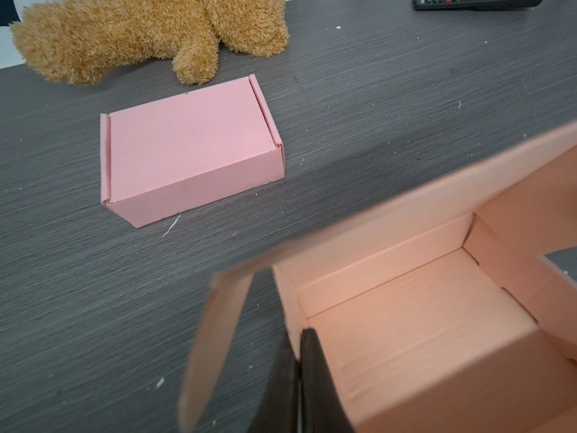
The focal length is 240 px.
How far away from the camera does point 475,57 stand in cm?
31.0

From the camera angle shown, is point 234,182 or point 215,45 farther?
point 215,45

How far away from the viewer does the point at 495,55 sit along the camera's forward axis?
1.017 feet

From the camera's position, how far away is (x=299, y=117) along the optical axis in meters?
0.28

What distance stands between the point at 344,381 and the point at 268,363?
0.05 meters

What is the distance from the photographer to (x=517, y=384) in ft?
0.52

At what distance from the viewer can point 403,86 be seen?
29.4 cm

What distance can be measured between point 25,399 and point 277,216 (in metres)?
0.22

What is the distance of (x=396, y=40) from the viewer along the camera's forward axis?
33.6 centimetres

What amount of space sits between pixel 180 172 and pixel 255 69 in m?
0.20

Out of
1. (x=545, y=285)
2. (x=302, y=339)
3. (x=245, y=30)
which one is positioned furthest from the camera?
(x=245, y=30)

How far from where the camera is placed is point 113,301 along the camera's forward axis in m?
0.21

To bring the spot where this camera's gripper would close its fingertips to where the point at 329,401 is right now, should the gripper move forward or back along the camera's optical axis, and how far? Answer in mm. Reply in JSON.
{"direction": "back", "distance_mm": 34}

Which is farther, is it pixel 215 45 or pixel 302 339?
pixel 215 45

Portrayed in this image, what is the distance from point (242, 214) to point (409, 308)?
0.524 ft

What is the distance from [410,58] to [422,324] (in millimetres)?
317

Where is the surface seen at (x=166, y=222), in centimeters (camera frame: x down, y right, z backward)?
(0.4, -11.6, -23.6)

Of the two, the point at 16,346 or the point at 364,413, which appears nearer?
the point at 364,413

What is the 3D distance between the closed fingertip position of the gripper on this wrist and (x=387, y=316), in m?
0.12

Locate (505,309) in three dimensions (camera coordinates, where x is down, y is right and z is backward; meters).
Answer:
(0.065, 0.163, -0.177)

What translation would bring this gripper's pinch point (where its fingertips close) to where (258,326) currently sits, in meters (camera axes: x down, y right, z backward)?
(0.032, -0.026, -0.096)

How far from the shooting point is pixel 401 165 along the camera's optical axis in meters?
0.24

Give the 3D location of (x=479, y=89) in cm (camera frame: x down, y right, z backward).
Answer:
(-14.7, 23.6, -28.5)

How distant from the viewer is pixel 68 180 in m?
0.26

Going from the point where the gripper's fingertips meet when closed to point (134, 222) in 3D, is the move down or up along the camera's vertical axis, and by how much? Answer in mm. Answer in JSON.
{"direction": "up", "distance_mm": 43}

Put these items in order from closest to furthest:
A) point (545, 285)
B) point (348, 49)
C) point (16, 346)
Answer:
point (545, 285) → point (16, 346) → point (348, 49)

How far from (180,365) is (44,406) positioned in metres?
0.09
